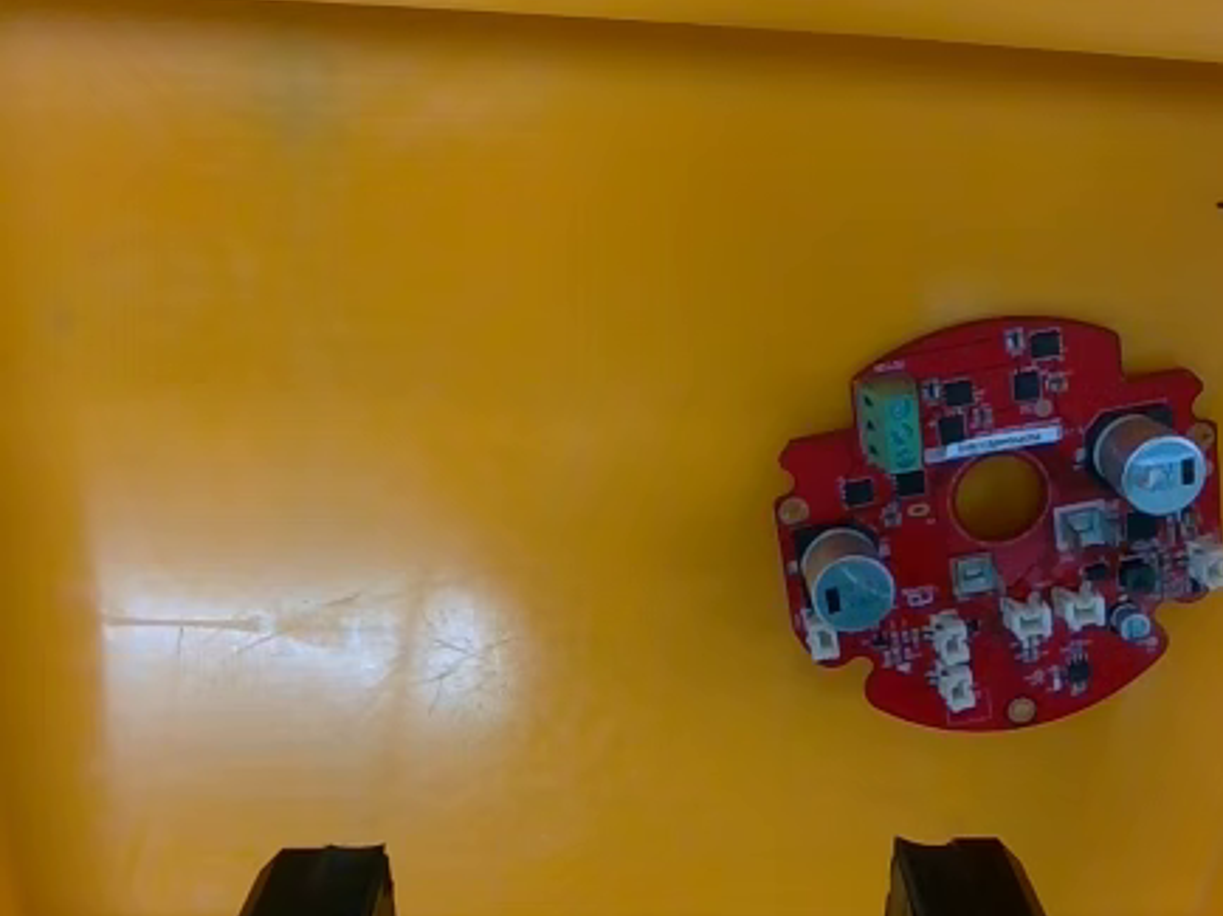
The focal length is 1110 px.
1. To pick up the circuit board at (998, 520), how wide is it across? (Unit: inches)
4
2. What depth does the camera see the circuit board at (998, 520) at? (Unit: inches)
9
